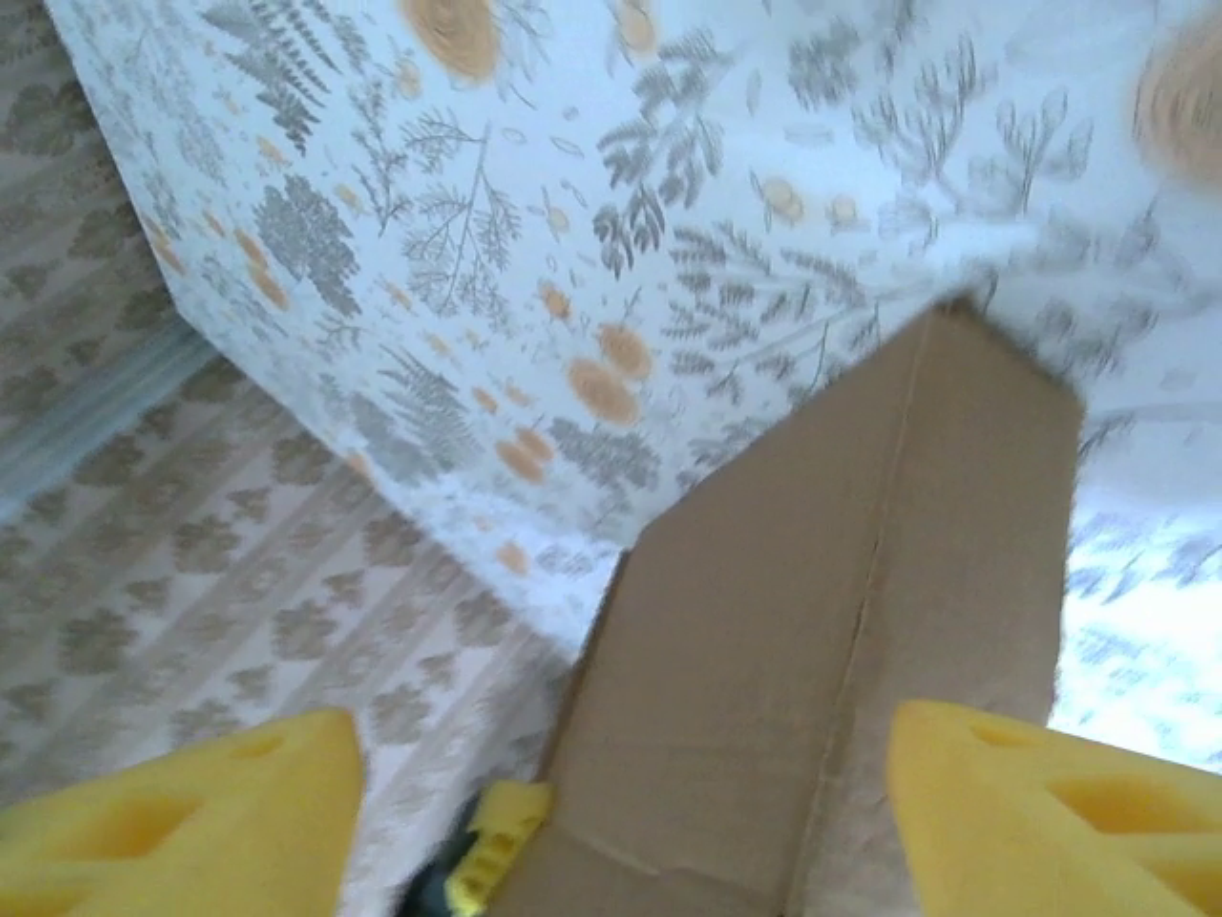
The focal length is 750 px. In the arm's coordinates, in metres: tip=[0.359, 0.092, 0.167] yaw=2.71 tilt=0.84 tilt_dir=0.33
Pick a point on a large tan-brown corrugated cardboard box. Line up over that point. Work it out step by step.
Large tan-brown corrugated cardboard box: pixel (871, 562)
Going straight down, the gripper lands at: (1058, 153)
Gap right in the picture ≈ 0.012 m (measured parallel to the ground, though from here the point appears left of the landing spot)
Gap up in the picture ≈ -0.047 m
Picture right, in the arm's axes = (cos(yaw), sin(yaw)) = (cos(2.71), sin(2.71)) = (-0.908, 0.418)
Picture up, in the arm's axes = (-sin(yaw), cos(yaw)) = (-0.418, -0.908)
Move = gap right × picture right + gap up × picture up = 0.012 × (-0.908, 0.418) + (-0.047) × (-0.418, -0.908) = (0.009, 0.048) m
Goal = tip + move = (0.359, 0.092) + (0.009, 0.048) = (0.368, 0.140) m
Length of the move = √(0.009² + 0.048²) = 0.049 m
Already lined up (within 0.02 m)? 0.049 ≥ 0.02, so no
